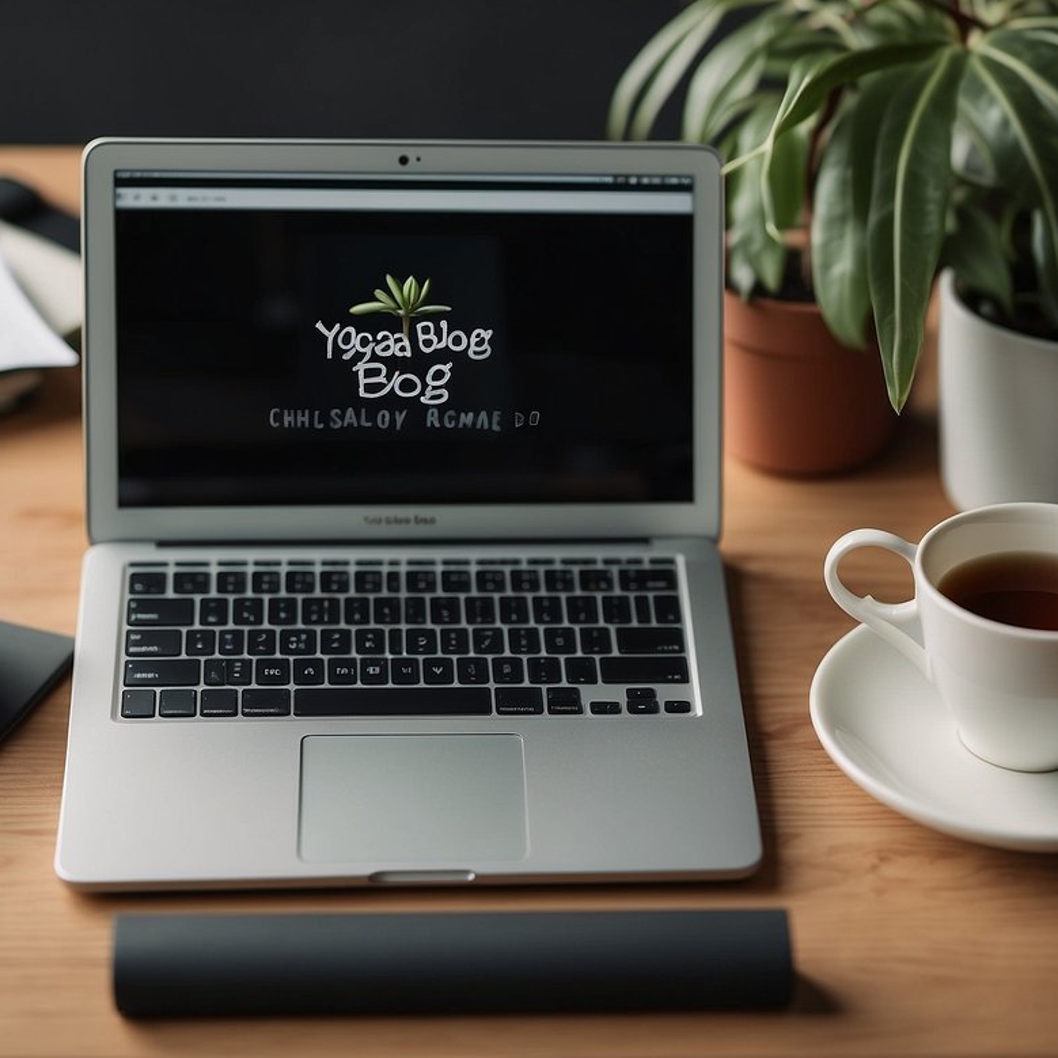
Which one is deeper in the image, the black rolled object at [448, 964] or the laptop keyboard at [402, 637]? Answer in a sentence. Measured from the camera, the farther of the laptop keyboard at [402, 637] and the black rolled object at [448, 964] is the laptop keyboard.
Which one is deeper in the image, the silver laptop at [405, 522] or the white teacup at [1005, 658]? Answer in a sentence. Measured from the camera, the farther of the white teacup at [1005, 658] and the silver laptop at [405, 522] is the silver laptop.
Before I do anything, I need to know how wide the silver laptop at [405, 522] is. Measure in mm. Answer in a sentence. The real-world width of the silver laptop at [405, 522] is close to 284 mm.
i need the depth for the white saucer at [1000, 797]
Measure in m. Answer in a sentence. The z-distance from the camera to the white saucer at [1000, 797] is 0.914 m.
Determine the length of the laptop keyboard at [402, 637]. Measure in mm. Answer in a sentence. Lengthwise, the laptop keyboard at [402, 637] comes in at around 244 mm.
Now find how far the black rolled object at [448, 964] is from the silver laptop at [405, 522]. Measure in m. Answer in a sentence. The estimated distance from the black rolled object at [448, 964] to the silver laptop at [405, 522] is 0.252 m.
